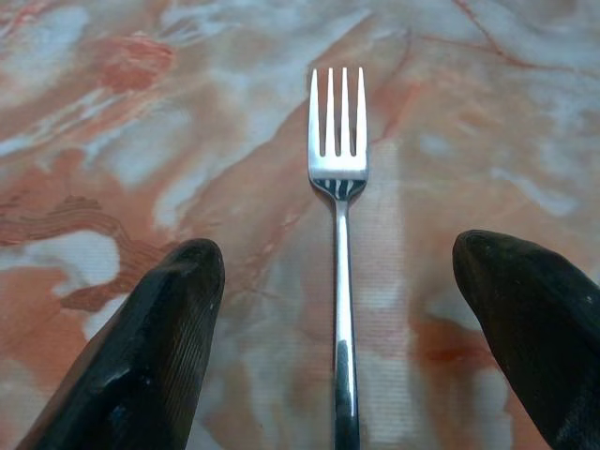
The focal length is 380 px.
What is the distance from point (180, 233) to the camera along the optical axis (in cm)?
13.9

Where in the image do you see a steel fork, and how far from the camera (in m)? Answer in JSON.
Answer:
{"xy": [337, 179], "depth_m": 0.144}

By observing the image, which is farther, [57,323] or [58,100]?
[58,100]

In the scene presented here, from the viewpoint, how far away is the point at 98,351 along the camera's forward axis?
0.062 meters

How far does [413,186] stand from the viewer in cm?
14.5

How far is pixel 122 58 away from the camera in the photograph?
0.625ft

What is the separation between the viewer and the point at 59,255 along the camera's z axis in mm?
137

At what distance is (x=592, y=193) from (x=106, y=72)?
0.218 m

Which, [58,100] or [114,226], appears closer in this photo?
[114,226]

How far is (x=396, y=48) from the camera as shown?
187mm

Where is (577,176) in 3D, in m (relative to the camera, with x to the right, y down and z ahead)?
(0.108, -0.016, 0.146)

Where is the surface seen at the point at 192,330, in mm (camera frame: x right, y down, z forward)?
(-21, 23, 77)

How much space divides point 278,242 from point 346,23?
13.1cm

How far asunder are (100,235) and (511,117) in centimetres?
17.4

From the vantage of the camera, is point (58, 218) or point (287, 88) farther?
point (287, 88)

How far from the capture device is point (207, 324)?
0.090 meters

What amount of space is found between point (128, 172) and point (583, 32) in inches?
8.98

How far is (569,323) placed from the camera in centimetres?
6.2
